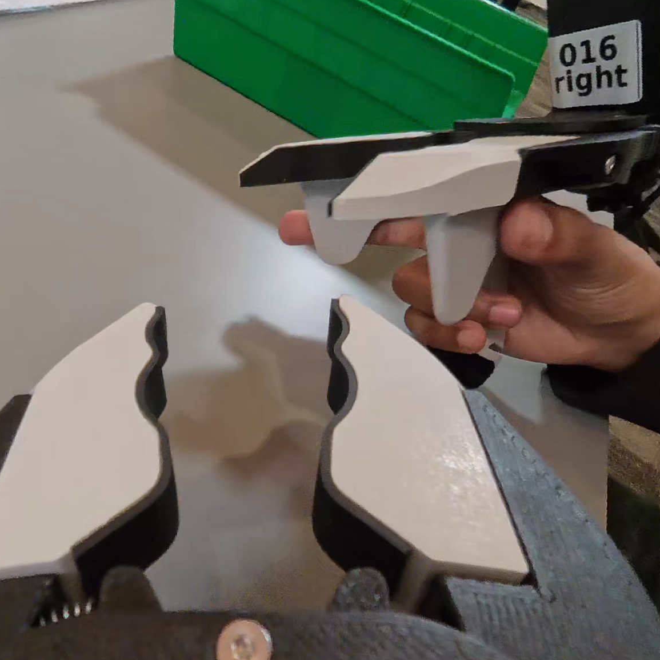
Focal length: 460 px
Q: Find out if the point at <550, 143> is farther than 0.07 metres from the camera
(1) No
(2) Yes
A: 2
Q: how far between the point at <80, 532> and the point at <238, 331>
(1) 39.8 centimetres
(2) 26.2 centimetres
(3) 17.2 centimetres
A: 3
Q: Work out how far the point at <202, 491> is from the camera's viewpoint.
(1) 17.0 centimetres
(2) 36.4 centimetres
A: 1
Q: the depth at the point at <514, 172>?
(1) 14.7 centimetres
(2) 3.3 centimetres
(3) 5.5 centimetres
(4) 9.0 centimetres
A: 1
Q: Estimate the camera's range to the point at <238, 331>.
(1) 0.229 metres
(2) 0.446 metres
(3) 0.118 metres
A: 1
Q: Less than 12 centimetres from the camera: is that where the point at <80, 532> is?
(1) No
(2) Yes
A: 2
